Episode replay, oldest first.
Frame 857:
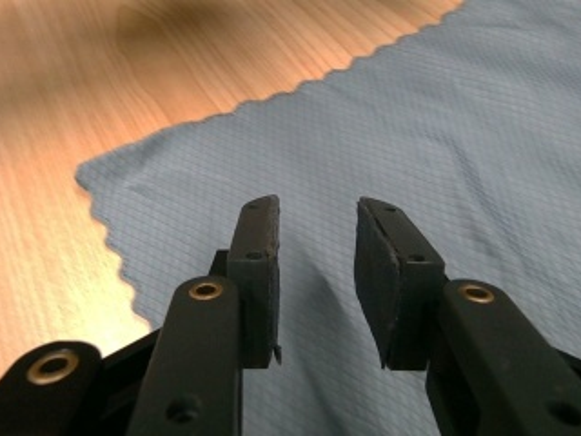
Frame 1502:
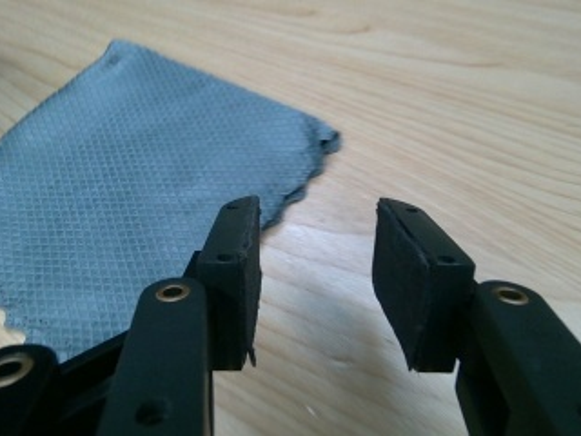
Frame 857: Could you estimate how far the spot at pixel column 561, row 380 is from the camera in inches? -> Roughly 2.0 inches.
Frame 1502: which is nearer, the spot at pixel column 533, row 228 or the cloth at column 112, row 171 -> The spot at pixel column 533, row 228 is the nearer one.
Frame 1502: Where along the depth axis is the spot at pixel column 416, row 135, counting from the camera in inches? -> The spot at pixel column 416, row 135 sits about 6.3 inches away.
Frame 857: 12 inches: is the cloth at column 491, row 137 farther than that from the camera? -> No.
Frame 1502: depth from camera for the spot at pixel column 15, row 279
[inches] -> Roughly 5.5 inches.
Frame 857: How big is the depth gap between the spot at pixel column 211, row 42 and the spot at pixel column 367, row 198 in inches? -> Estimated 3.4 inches.
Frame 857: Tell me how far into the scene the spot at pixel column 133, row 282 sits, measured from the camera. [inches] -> The spot at pixel column 133, row 282 sits about 5.1 inches away.
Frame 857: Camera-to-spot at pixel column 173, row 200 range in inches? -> Roughly 5.7 inches.
